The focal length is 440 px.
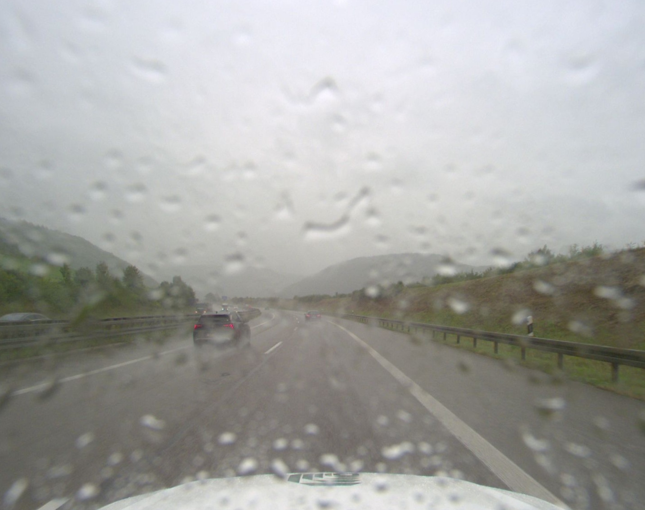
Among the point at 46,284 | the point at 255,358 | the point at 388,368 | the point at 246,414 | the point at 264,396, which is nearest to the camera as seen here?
the point at 246,414

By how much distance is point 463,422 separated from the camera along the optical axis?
5.64m

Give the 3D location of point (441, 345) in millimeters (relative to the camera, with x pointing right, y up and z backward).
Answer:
(4938, -3724, -17891)

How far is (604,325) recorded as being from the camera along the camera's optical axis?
15989mm

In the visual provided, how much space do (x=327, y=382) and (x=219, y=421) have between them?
345 centimetres

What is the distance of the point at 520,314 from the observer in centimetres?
2329

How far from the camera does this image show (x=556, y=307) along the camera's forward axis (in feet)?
70.9

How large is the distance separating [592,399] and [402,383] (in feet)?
10.8

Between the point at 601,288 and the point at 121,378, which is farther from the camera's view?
the point at 601,288

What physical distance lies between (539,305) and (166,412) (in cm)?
2208

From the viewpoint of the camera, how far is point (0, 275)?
161 ft

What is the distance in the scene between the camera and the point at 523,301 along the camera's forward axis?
2608 centimetres

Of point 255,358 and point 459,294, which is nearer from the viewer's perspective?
point 255,358

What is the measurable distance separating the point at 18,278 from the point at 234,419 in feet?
193

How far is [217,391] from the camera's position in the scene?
806cm

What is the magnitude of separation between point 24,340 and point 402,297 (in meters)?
57.5

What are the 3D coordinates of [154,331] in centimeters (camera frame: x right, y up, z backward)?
(-1042, -468, -2647)

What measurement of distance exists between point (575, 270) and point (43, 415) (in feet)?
91.9

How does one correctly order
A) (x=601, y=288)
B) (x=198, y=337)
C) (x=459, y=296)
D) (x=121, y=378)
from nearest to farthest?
1. (x=121, y=378)
2. (x=198, y=337)
3. (x=601, y=288)
4. (x=459, y=296)

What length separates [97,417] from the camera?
621 centimetres

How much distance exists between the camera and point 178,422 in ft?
19.0

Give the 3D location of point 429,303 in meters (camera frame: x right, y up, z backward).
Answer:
(11.72, -5.31, -47.59)

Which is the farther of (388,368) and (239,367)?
(239,367)
